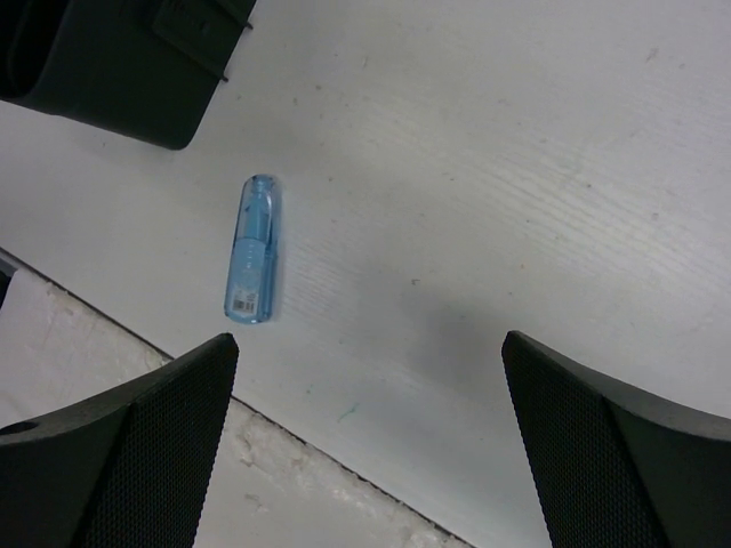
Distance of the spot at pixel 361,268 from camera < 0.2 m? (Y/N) N.
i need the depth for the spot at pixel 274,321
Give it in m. Approximately 0.265 m.
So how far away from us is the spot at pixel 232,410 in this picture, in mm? Approximately 270 mm.
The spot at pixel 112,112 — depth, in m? Approximately 0.203 m.
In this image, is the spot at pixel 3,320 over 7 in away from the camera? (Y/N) Y.
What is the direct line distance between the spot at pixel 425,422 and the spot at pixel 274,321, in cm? Approximately 10.4 cm.
